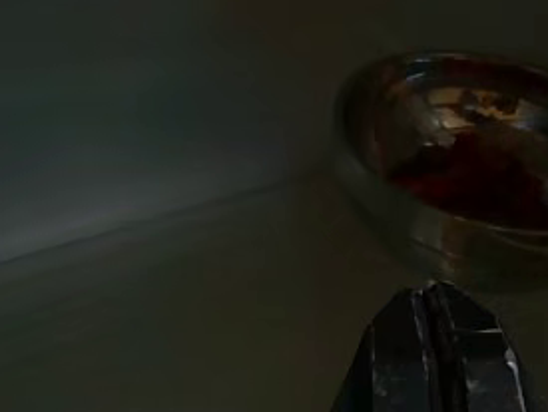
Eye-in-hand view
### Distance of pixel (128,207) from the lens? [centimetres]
The camera is 45.6 cm from pixel (128,207).

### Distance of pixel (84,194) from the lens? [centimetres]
The camera is 44.1 cm from pixel (84,194).

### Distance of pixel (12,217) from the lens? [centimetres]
The camera is 42.8 cm from pixel (12,217).

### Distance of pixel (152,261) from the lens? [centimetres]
The camera is 44.8 cm from pixel (152,261).

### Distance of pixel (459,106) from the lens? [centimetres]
The camera is 42.8 cm from pixel (459,106).

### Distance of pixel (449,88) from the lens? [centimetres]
The camera is 42.8 cm from pixel (449,88).

